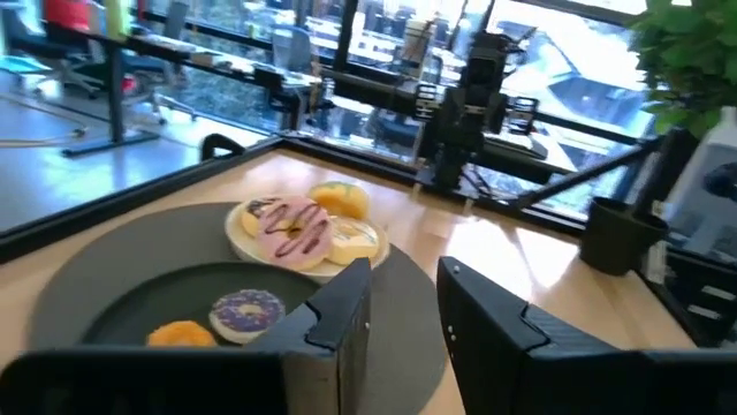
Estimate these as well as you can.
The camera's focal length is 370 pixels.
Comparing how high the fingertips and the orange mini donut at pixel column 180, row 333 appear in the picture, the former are higher.
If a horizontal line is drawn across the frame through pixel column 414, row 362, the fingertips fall above it.
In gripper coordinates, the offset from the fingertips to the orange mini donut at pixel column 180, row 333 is 14.2 cm to the left, 11.0 cm down and 11.3 cm forward.
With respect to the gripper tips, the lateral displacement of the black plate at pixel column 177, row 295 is 17.0 cm to the left.
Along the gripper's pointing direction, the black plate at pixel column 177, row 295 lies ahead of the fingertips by 16.6 cm.
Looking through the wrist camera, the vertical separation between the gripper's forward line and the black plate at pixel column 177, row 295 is 11.3 cm down.
